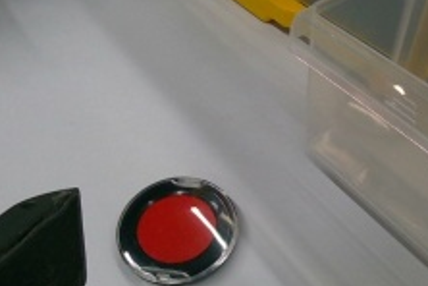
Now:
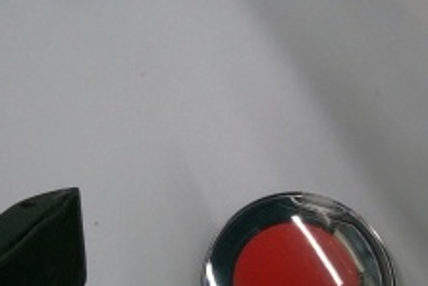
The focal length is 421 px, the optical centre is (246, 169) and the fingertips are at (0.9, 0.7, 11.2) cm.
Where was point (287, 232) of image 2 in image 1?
[170, 201]
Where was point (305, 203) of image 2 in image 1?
[181, 183]
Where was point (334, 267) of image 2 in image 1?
[201, 217]
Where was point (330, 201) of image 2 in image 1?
[197, 180]
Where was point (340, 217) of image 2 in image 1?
[203, 187]
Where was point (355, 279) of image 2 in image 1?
[214, 220]
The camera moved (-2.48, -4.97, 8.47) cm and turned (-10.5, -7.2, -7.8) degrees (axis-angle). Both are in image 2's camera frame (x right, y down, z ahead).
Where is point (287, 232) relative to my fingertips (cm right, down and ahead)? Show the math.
Same point in image 1: (170, 201)
Lens distortion: small
Without the rotation = (170, 201) rotated by (10.5, 7.2, 7.8) degrees = (225, 117)
Disparity in y = 117 - 232 = -115 px
Pixels from centre = 117 - 169 = -52 px
Depth = (focal length * move down - pixels from centre * move ahead) / disparity = (421 * (-4.97) - (-52) * 8.47) / (-115) = (-2092.37 - (-440.44)) / (-115) = -1651.93 / (-115) = 14.4 cm
Right of the camera = (x - centre x) * depth / focal length = (287 - 246) * 14.4 / 421 = 1.4 cm
Down from the camera = (y - centre y) * depth / focal length = (232 - 169) * 14.4 / 421 = 2.2 cm
From the fingertips = (right, down, depth) - fingertips = (1.4, 2.2, 14.4) - (0.9, 0.7, 11.2) = (0.5, 1.5, 3.2) cm
If I closed now, would that point be between the fingertips? no
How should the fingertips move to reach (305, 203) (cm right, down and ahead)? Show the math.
Same point in image 1: (181, 183)
Lens distortion: small
Without the rotation = (181, 183) rotated by (10.5, 7.2, 7.8) degrees = (238, 100)
Disparity in y = 100 - 203 = -103 px
Pixels from centre = 100 - 169 = -69 px
Depth = (focal length * move down - pixels from centre * move ahead) / disparity = (421 * (-4.97) - (-69) * 8.47) / (-103) = (-2092.37 - (-584.43)) / (-103) = -1507.94 / (-103) = 14.6 cm
Right of the camera = (x - centre x) * depth / focal length = (305 - 246) * 14.6 / 421 = 2.0 cm
Down from the camera = (y - centre y) * depth / focal length = (203 - 169) * 14.6 / 421 = 1.2 cm
From the fingertips = (right, down, depth) - fingertips = (2.0, 1.2, 14.6) - (0.9, 0.7, 11.2) = (1.1, 0.5, 3.4) cm
If I closed now, would that point be between the fingertips? no
